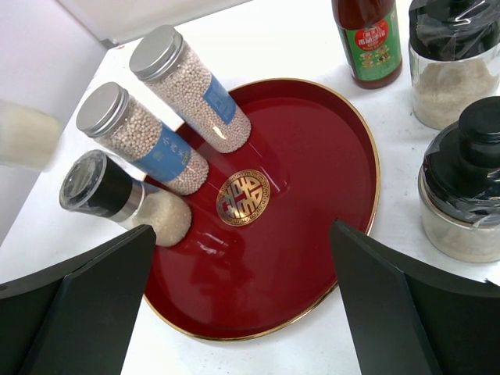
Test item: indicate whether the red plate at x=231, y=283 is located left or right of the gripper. left
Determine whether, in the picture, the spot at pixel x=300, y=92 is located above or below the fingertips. The spot at pixel x=300, y=92 appears above the fingertips in the picture.
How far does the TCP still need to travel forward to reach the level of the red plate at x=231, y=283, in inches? 1.8 inches ahead.
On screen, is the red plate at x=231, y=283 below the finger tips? Yes.
